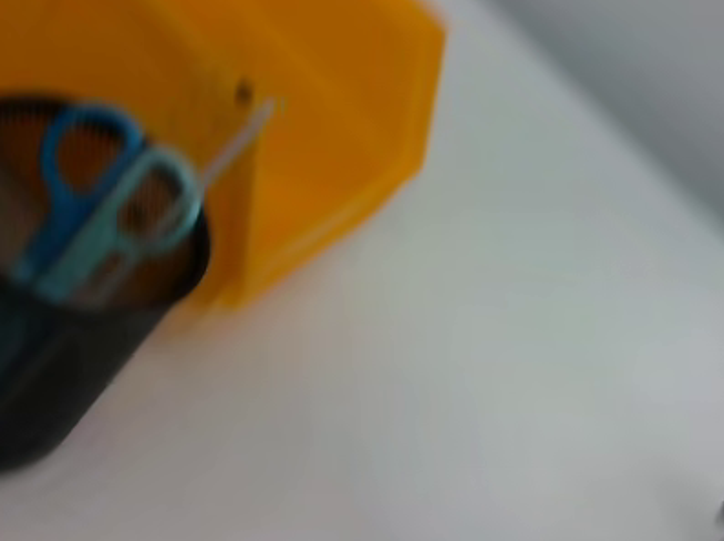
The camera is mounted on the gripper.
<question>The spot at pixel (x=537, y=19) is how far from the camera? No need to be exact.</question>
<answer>Approx. 30 inches.</answer>
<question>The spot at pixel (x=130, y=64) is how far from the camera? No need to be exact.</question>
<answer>Approx. 15 inches.</answer>
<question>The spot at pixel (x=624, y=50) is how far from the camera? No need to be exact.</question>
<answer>Approx. 32 inches.</answer>
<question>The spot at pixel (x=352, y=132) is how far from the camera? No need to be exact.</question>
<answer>Approx. 20 inches.</answer>
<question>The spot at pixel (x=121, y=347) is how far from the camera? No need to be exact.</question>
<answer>Approx. 12 inches.</answer>
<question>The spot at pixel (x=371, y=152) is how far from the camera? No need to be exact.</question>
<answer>Approx. 20 inches.</answer>
